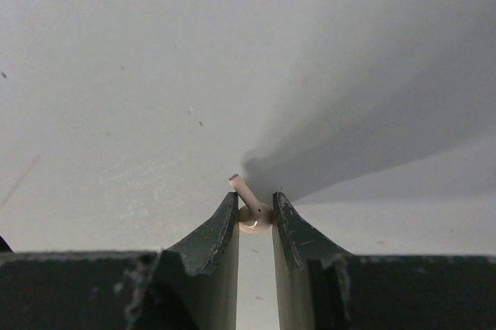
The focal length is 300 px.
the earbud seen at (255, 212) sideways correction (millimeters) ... left 1
